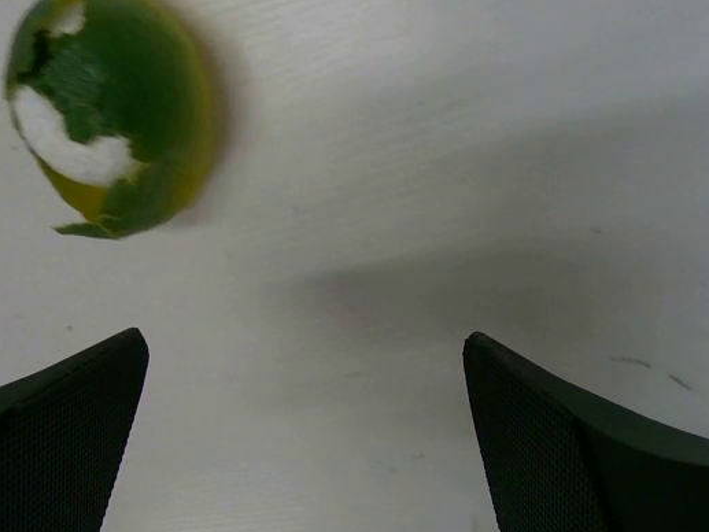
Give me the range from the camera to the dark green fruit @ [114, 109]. 156 millimeters
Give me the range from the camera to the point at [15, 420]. 84 millimeters
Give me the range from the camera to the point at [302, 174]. 210 millimeters
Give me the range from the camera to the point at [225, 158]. 212 millimeters
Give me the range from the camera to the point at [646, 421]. 87 millimeters
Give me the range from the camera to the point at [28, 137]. 169 millimeters
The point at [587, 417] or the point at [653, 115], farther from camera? The point at [653, 115]
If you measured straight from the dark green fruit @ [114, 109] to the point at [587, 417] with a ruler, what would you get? 146 millimeters
